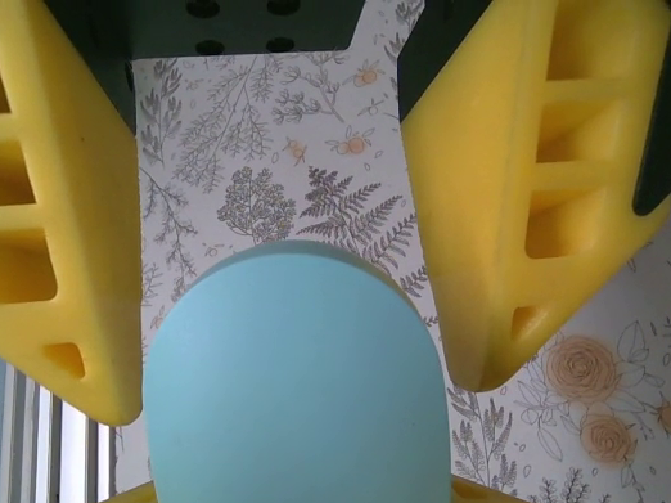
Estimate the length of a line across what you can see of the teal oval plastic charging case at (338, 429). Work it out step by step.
Real size ≈ 3.8 cm
Edges: (148, 429), (447, 429)
Apparent size = 447 - 148 = 299 px
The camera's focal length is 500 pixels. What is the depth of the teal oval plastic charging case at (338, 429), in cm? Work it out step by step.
Distance from the camera = focal length * real size / apparent size = 500 * 3.8 / 299 = 6.4 cm
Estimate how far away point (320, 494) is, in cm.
6.4
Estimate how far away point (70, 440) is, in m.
0.359
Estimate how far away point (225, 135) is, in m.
0.393
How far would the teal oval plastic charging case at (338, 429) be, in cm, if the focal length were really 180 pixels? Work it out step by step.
Distance from the camera = focal length * real size / apparent size = 180 * 3.8 / 299 = 2.3 cm
